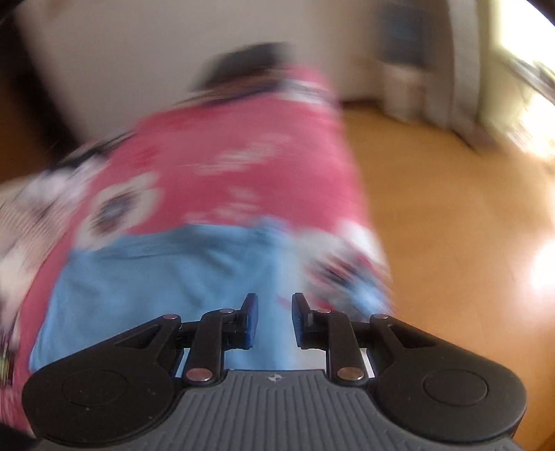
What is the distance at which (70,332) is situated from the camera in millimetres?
323

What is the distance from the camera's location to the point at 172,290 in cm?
31.8

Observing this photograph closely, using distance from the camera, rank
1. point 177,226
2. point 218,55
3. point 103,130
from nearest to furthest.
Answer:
point 177,226, point 218,55, point 103,130

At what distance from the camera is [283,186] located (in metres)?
0.378

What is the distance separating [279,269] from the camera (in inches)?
11.53

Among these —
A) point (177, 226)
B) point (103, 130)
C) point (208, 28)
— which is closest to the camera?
point (177, 226)

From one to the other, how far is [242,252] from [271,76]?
0.588 metres

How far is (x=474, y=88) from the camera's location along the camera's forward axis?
92.3 cm

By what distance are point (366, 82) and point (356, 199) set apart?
1533 millimetres

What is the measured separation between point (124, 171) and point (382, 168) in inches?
40.49

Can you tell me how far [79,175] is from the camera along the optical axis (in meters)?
0.534

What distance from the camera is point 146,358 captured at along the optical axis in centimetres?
5.9

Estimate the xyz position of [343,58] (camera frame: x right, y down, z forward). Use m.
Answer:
(0.427, -1.124, 1.303)

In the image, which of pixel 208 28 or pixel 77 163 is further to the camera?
pixel 208 28

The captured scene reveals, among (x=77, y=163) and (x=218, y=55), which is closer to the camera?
(x=77, y=163)

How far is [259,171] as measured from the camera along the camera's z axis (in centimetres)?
41.8

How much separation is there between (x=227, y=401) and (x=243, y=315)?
52 millimetres

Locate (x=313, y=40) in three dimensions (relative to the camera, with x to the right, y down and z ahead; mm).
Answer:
(230, -1201, 1229)

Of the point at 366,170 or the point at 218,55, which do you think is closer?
the point at 366,170

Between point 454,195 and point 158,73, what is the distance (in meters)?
1.924

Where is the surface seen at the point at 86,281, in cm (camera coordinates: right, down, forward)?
(-35.2, 8.1, 38.5)

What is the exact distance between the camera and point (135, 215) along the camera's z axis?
1.503 ft

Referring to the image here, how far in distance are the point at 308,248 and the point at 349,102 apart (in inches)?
63.74
